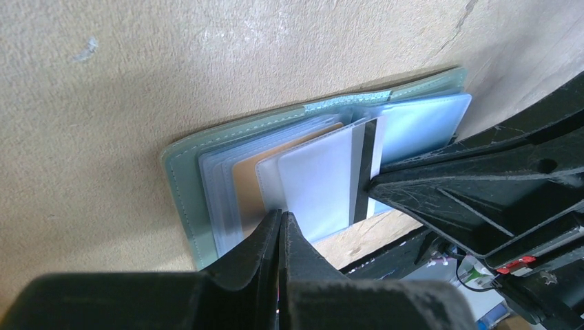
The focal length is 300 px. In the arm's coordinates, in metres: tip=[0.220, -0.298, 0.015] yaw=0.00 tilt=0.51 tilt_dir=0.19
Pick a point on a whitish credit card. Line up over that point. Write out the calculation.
Whitish credit card: at (317, 181)
Spot straight below the gripper: (270, 200)
Gap right in the picture ≈ 0.022 m
Gap up in the picture ≈ 0.013 m
Picture right, in the arm's axes = (cos(yaw), sin(yaw)) = (cos(0.00), sin(0.00)) = (1.000, 0.000)
Picture up, in the arm's axes = (-sin(yaw), cos(yaw)) = (0.000, 1.000)
Move = gap right · picture right + gap up · picture up = 0.022 · (1.000, 0.000) + 0.013 · (0.000, 1.000) = (0.022, 0.013) m
Target = tip + move = (0.220, -0.298) + (0.022, 0.013) = (0.242, -0.285) m
Length of the move = √(0.022² + 0.013²) = 0.026 m
Already lined up (within 0.02 m)? 0.026 ≥ 0.02, so no
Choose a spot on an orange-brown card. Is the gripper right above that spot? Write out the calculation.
Orange-brown card: at (244, 181)
Spot straight below the gripper: (270, 200)
Gap right in the picture ≈ -0.015 m
Gap up in the picture ≈ 0.029 m
Picture right, in the arm's axes = (cos(yaw), sin(yaw)) = (cos(0.00), sin(0.00)) = (1.000, 0.000)
Picture up, in the arm's axes = (-sin(yaw), cos(yaw)) = (0.000, 1.000)
Move = gap right · picture right + gap up · picture up = -0.015 · (1.000, 0.000) + 0.029 · (0.000, 1.000) = (-0.015, 0.029) m
Target = tip + move = (0.220, -0.298) + (-0.015, 0.029) = (0.205, -0.269) m
Length of the move = √((-0.015)² + 0.029²) = 0.033 m
Lined up (within 0.02 m)? 0.033 ≥ 0.02, so no
